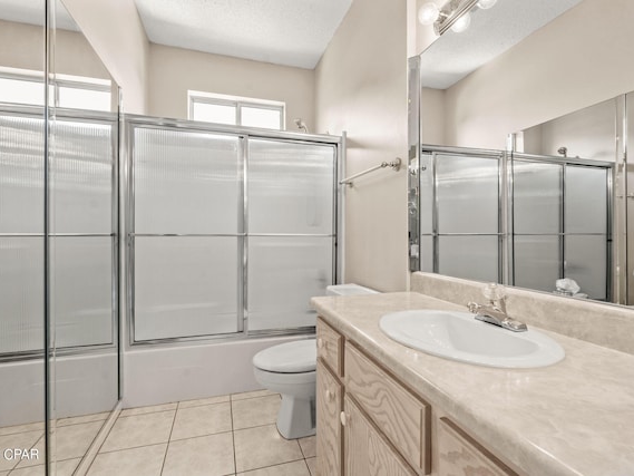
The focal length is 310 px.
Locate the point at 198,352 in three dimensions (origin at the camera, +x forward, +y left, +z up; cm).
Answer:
(213, 82, -79)

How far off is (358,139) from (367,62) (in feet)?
1.60

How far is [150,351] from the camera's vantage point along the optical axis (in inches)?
80.2

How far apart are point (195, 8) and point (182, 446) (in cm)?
304

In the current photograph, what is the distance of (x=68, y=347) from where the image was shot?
1.40 metres

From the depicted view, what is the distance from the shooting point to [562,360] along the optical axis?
67cm

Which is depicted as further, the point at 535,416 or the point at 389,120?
the point at 389,120

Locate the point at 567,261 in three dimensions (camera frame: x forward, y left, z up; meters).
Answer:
(0.91, -0.74, -0.07)

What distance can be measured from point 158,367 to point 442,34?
2477 millimetres

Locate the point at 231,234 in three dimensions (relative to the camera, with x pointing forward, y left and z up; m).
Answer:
(2.25, 0.63, 0.02)

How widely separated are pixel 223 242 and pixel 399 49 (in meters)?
1.63

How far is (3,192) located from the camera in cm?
110

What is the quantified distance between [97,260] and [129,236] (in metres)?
0.36

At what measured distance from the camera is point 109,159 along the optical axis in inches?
71.9

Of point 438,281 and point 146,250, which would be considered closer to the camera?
point 438,281

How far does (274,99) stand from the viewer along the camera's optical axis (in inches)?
132

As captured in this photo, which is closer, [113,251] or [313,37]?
[113,251]

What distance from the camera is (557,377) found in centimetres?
59

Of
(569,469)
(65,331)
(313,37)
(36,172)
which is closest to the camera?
(569,469)

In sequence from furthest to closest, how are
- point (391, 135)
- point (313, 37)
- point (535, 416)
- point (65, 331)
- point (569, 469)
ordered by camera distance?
1. point (313, 37)
2. point (391, 135)
3. point (65, 331)
4. point (535, 416)
5. point (569, 469)

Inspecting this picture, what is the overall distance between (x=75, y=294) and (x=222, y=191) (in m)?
1.08

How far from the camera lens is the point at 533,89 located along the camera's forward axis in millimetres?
1003

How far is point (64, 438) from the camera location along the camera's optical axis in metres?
1.33
